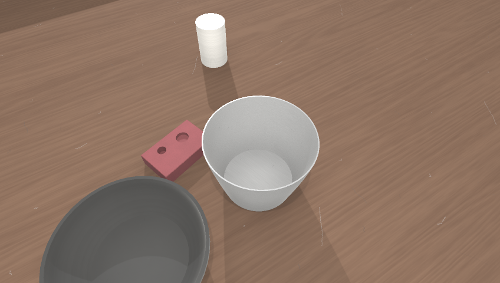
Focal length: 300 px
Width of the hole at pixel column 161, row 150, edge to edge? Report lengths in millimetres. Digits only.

9

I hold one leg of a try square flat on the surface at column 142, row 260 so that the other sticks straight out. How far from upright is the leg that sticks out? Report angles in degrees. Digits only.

0

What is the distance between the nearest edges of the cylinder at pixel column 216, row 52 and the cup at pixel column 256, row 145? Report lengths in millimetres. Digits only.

128

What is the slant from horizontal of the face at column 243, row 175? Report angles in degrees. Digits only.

0

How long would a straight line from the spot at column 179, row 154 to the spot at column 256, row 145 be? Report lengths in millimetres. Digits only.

79

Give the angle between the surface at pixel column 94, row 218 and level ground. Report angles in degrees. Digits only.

59

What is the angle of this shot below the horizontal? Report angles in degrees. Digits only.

54

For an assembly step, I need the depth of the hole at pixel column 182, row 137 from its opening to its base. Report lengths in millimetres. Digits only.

4

